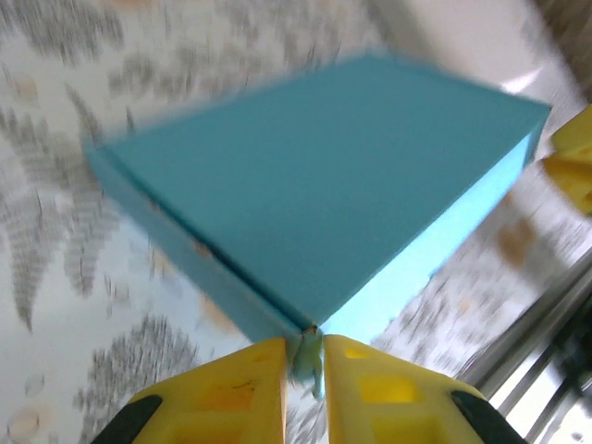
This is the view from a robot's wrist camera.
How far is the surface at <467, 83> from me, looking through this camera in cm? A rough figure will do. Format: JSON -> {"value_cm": 21}
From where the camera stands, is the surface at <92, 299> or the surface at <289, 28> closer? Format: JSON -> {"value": "surface at <92, 299>"}
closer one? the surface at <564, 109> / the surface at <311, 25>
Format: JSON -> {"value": "surface at <311, 25>"}
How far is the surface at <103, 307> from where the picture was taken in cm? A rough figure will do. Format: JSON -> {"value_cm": 16}
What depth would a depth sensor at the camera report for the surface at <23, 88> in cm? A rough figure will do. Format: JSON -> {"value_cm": 17}
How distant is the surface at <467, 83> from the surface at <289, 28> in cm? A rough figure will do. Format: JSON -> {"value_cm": 14}
